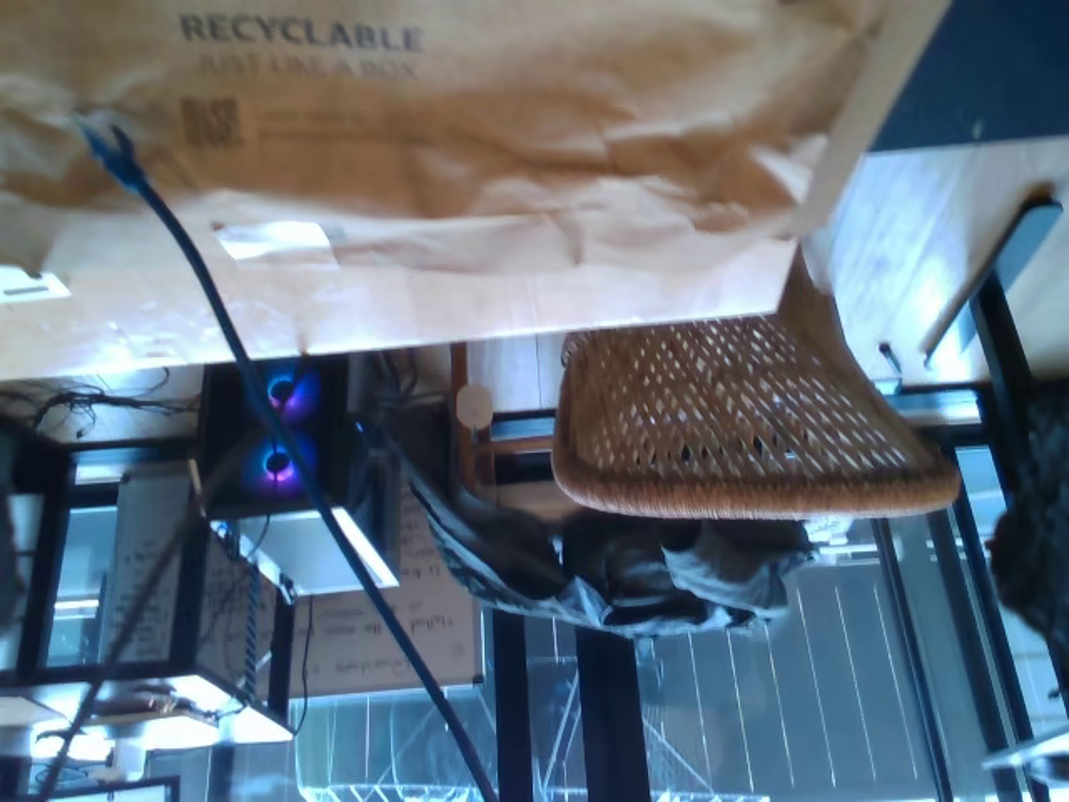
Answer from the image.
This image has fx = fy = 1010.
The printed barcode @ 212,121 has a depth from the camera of 0.433 m.
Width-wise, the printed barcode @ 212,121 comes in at 0.023 m.
